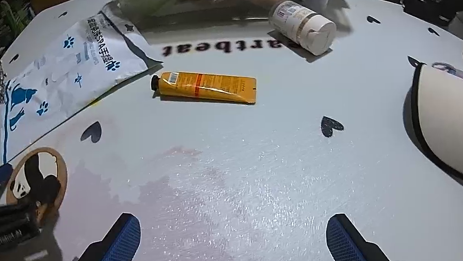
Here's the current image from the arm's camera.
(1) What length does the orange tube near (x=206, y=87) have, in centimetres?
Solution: 11.3
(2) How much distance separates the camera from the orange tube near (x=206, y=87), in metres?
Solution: 0.252
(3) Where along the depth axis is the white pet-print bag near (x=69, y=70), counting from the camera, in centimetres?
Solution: 28.9
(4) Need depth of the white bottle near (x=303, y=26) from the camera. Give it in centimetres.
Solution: 26.6
